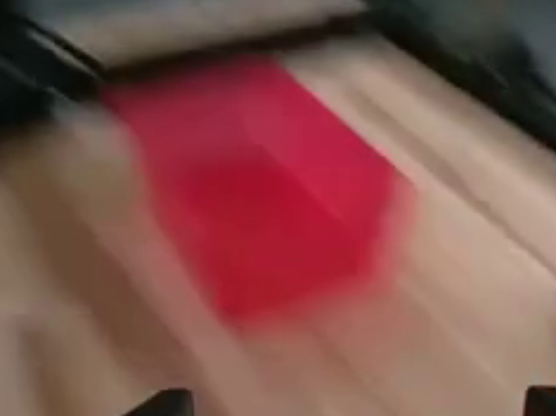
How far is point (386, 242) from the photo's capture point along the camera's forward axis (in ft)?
1.449

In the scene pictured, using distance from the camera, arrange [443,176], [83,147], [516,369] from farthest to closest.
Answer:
1. [83,147]
2. [443,176]
3. [516,369]

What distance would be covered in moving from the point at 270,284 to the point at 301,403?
65 millimetres

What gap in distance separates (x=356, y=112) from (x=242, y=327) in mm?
272

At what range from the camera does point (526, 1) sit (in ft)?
10.224

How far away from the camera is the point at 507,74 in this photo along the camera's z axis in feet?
2.169

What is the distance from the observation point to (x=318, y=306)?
445 mm

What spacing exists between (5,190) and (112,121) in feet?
0.378

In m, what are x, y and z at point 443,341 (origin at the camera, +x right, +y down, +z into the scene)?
(0.094, 0.075, 0.426)

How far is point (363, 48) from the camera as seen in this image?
29.29 inches

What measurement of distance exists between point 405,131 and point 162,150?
20.0 centimetres

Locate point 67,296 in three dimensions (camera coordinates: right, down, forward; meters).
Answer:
(-0.127, 0.054, 0.466)

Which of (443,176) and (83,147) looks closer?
(443,176)

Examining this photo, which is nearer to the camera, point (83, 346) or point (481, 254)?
point (83, 346)

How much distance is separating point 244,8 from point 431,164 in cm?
31.6

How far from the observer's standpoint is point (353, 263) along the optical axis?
17.15 inches

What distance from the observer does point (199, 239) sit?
1.328 feet

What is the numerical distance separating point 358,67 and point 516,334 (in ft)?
1.149

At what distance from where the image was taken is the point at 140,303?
1.508ft

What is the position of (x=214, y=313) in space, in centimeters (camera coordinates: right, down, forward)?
(-3.7, 6.2, 44.6)

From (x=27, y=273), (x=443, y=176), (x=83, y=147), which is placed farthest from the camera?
(x=83, y=147)

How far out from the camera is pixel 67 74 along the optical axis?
0.642m

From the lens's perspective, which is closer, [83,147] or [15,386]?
[15,386]
